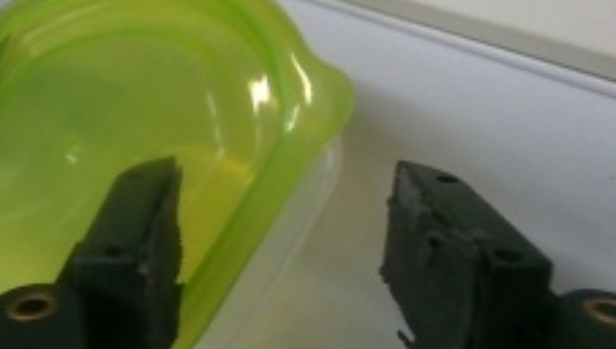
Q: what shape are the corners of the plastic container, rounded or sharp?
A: rounded
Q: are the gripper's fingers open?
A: yes, they're apart
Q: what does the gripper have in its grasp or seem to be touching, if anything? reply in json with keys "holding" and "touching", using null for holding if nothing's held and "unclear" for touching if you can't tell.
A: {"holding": null, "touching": "unclear"}
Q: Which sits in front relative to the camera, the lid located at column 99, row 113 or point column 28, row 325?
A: point column 28, row 325
